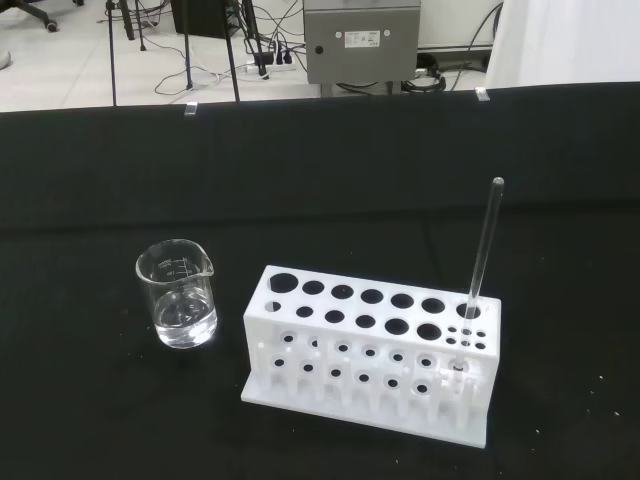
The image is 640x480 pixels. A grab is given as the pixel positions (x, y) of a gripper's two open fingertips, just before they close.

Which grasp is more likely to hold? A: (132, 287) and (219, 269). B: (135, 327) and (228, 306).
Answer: A

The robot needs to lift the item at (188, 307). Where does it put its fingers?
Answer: [[131, 292], [220, 269]]

